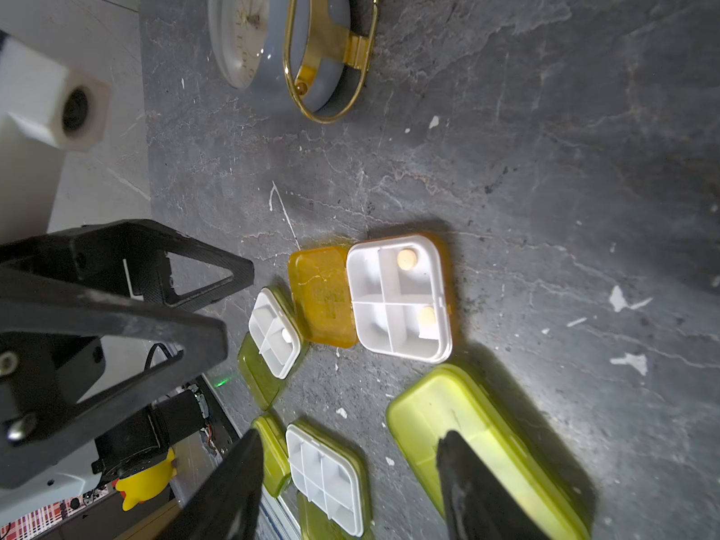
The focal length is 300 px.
Given 9 cm, is the long six-cell pillbox located at (435, 410) nearer the camera than that?
No.
How far is pixel (476, 70) from where the picture was taken? Tell me briefly.
Depth: 14.8 cm.
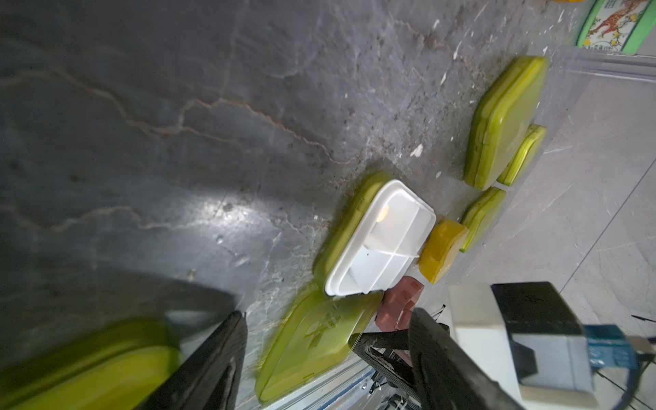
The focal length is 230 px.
Given 4 cm, is the blurred pillbox located at (88, 362) nearer the camera than that?
No.
How far is pixel (320, 185) from where the picture was taken? Tell me briefly.
Depth: 9.7 cm.
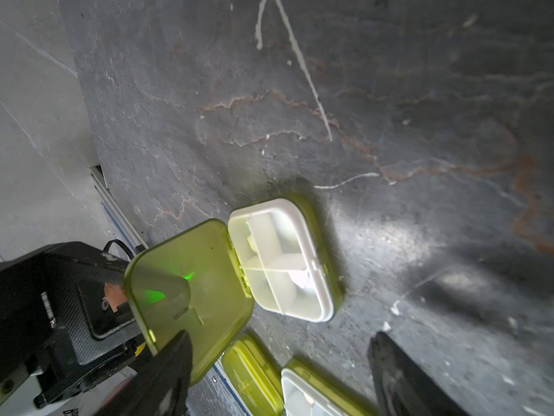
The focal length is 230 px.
Given 6 cm, is the open four-cell pillbox located at (281, 259) nearer the camera than that?
No.
How far is pixel (423, 346) from where the picture was taken? Tell me briefly.
Depth: 10.5 cm.
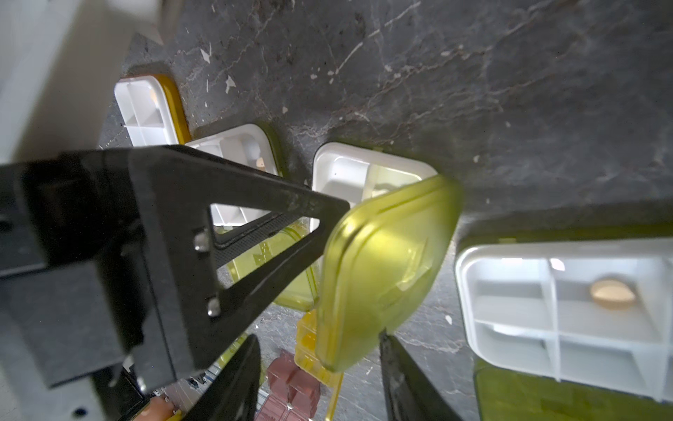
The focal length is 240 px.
Given 5 cm, is pixel (252, 351) nearer the camera than that?
No.
How far is pixel (146, 83) from where the picture was taken? Tell me briefly.
Depth: 18.1 cm.
